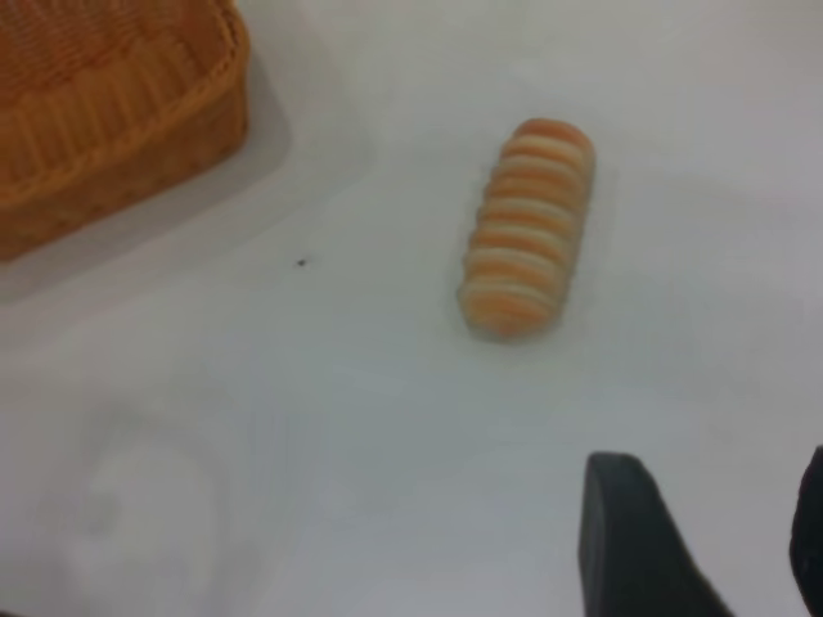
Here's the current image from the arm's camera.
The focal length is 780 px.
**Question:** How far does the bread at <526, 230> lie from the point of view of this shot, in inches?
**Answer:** Depth: 17.8 inches.

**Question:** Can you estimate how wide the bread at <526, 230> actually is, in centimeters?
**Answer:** 6.4 centimeters or so.

